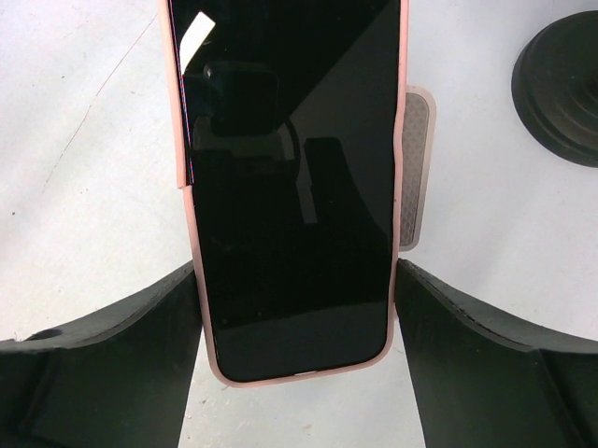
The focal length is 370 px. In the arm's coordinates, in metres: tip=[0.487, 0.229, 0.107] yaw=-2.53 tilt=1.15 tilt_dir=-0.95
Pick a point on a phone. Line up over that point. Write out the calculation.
Phone: at (287, 88)
Where the gripper would land: (300, 268)
Error right in the picture ≈ -0.002 m
Error up in the picture ≈ 0.049 m
Picture right, in the arm's axes = (cos(yaw), sin(yaw)) = (cos(-2.53), sin(-2.53)) = (-0.819, -0.574)
Picture up, in the arm's axes = (-sin(yaw), cos(yaw)) = (0.574, -0.819)
Move = error right × picture right + error up × picture up = -0.002 × (-0.819, -0.574) + 0.049 × (0.574, -0.819) = (0.030, -0.039) m
Goal = tip + move = (0.487, 0.229) + (0.030, -0.039) = (0.517, 0.190) m
Distance to move = √(0.030² + (-0.039)²) = 0.049 m
Lined up before moving (within 0.02 m)? 0.049 ≥ 0.02, so no
